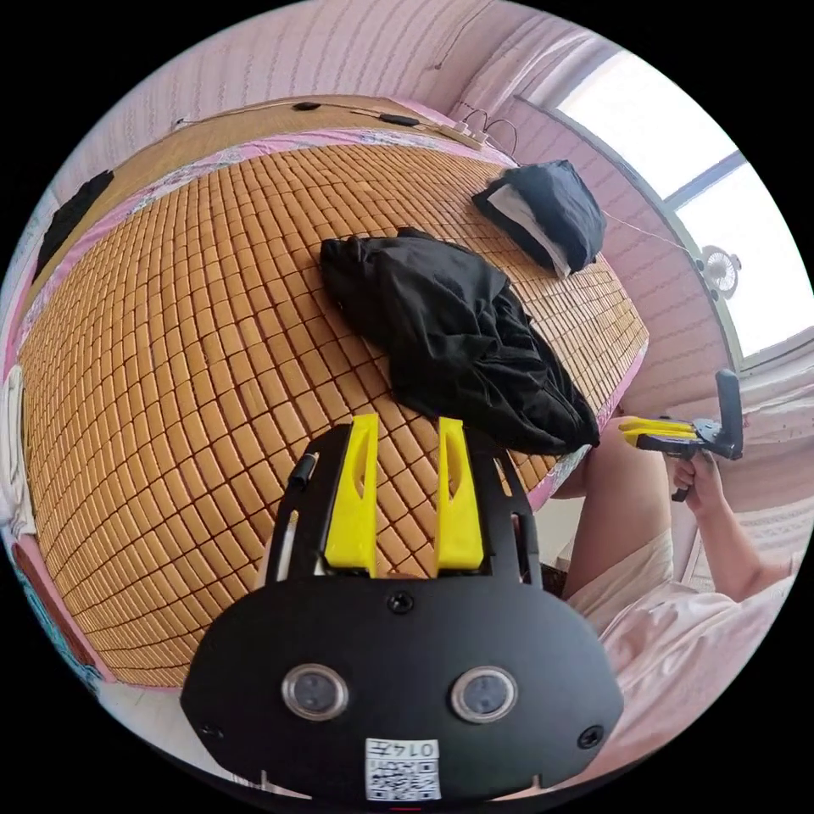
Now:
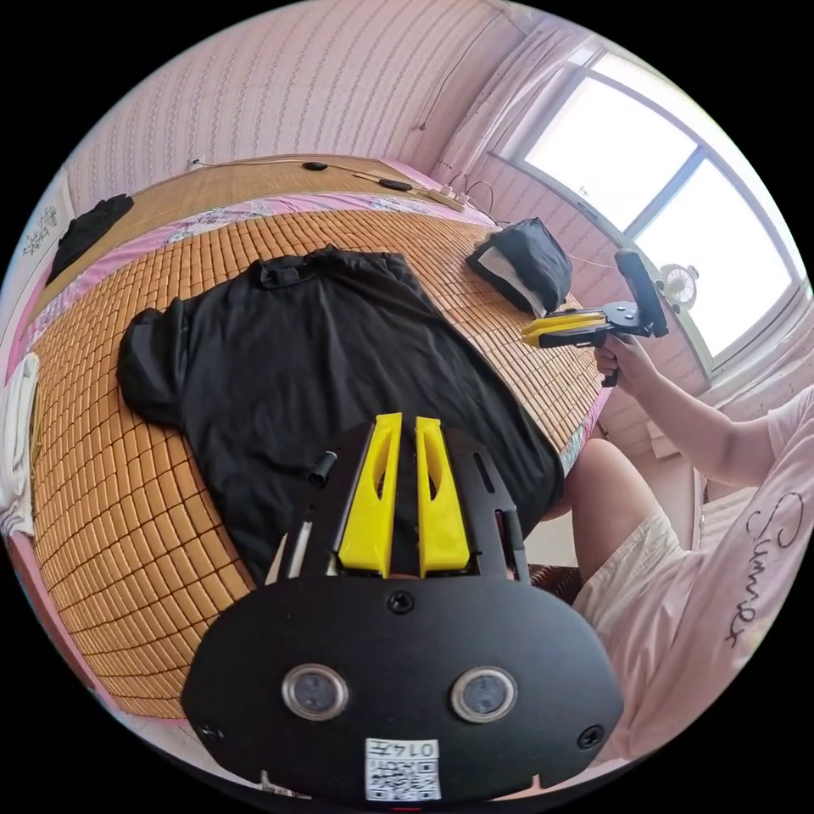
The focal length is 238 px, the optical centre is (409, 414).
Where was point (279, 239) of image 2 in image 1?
[238, 187]
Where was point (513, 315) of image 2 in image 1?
[527, 269]
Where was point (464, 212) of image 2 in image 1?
[480, 150]
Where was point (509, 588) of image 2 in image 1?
on the gripper
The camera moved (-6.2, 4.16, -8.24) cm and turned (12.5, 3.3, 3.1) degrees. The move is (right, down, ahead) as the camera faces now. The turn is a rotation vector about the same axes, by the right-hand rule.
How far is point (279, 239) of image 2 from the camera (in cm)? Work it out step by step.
Match in image 1: (238, 187)
Lens distortion: too large to triangulate
Estimated depth ≈ 36.9 cm
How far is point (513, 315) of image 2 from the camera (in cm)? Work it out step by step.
Match in image 1: (527, 269)
Lens distortion: too large to triangulate
Estimated depth ≈ 51.6 cm
